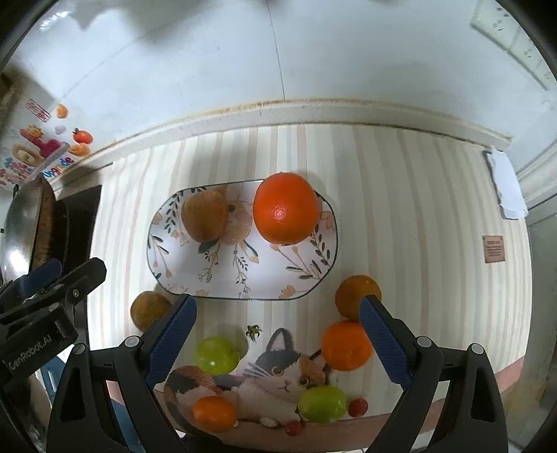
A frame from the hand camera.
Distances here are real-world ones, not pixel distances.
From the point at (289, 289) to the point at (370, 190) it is 180 millimetres.
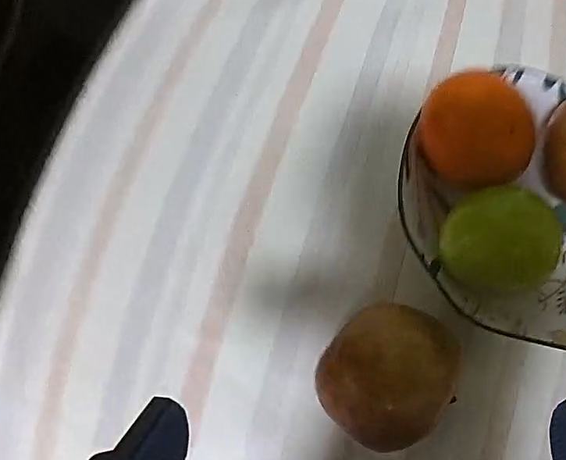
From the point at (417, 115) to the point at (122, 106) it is 201 millimetres.
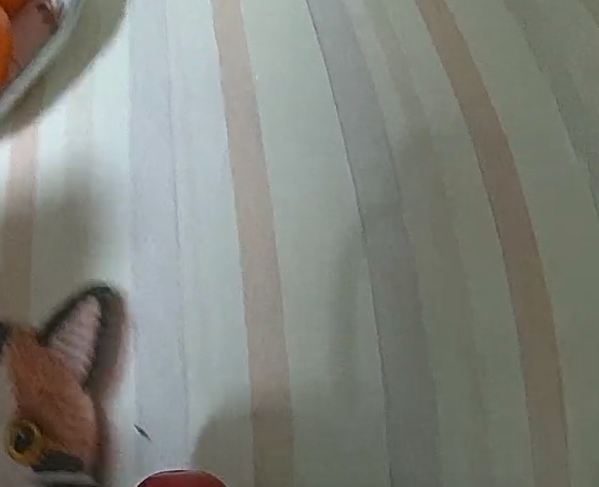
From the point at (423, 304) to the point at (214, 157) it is 87 millimetres.
